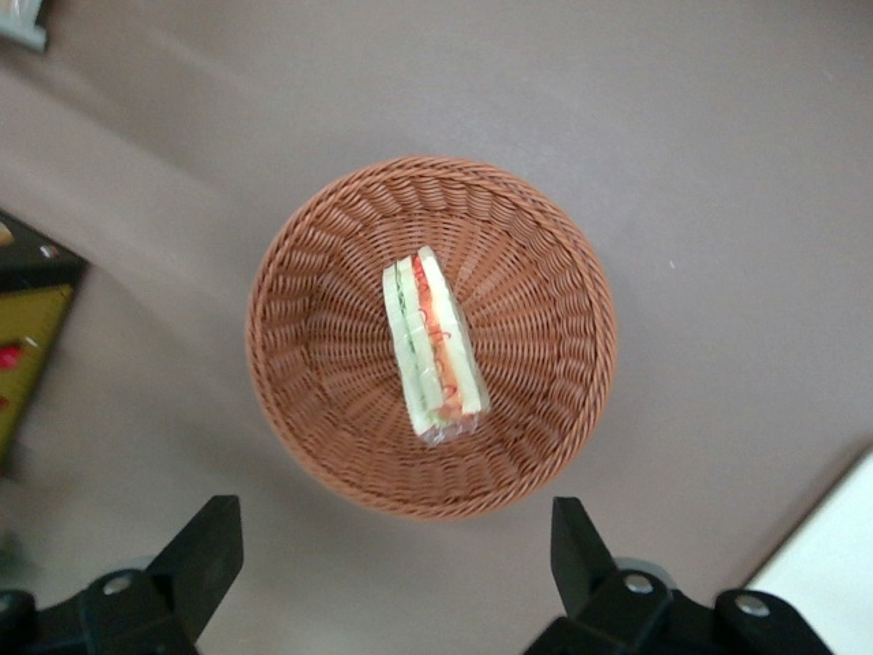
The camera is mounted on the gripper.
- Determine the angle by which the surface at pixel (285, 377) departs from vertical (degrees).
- 30 deg.
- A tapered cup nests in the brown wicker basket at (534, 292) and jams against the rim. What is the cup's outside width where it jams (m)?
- 0.274 metres.
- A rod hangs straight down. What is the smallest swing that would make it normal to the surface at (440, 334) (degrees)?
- 41 deg.
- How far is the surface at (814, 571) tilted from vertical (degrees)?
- 88 deg.
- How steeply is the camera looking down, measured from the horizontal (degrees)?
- 79 deg.
